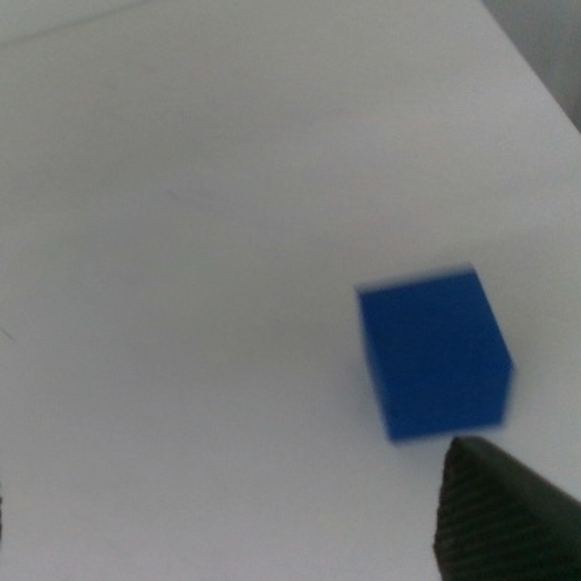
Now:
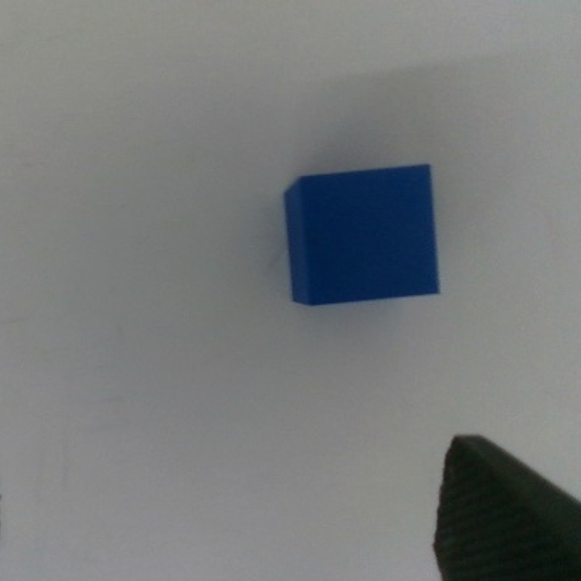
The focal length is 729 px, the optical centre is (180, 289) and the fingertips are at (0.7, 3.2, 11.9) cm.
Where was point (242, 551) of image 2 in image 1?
out of view
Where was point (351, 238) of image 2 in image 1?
[415, 334]
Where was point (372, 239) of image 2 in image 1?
[436, 333]
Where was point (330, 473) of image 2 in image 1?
out of view
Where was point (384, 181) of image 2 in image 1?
[437, 290]
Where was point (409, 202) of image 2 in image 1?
[464, 301]
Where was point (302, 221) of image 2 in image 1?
[370, 332]
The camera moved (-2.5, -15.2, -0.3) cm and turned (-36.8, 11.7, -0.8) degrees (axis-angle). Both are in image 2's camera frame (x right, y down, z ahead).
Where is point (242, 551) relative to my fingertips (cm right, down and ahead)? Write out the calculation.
Match in image 1: out of view, so can't triangulate
Depth by eye ≈ 32.6 cm
Right of the camera = (x − centre x) × depth ÷ focal length = (242 − 180) × 32.6 ÷ 729 = 2.8 cm
Down from the camera = (y − centre y) × depth ÷ focal length = (551 − 289) × 32.6 ÷ 729 = 11.7 cm
Offset = (right, down, depth) − fingertips = (2.8, 11.7, 32.6) − (0.7, 3.2, 11.9) = (2.1, 8.5, 20.7) cm
If I closed now, would that point be between the fingertips? no
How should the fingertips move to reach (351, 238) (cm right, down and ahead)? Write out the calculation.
Match in image 1: (415, 334)
Lens distortion: small
Corrected for the turn = (415, 334) rotated by (36.8, -11.7, 0.8) degrees = (285, -177)
Disparity in y = -177 − 238 = -415 px
Pixels from centre = -177 − 289 = -466 px
Depth = (focal length × move down − pixels from centre × move ahead) ÷ disparity = (729 × (-15.2) − (-466) × (-0.3)) ÷ (-415) = (-11080.8 − 139.8) ÷ (-415) = -11220.6 ÷ (-415) = 27.0 cm
Right of the camera = (x − centre x) × depth ÷ focal length = (351 − 180) × 27.0 ÷ 729 = 6.3 cm
Down from the camera = (y − centre y) × depth ÷ focal length = (238 − 289) × 27.0 ÷ 729 = -1.9 cm
Offset = (right, down, depth) − fingertips = (6.3, -1.9, 27.0) − (0.7, 3.2, 11.9) = (5.6, -5.1, 15.1) cm
If I closed now, would that point be between the fingertips? no
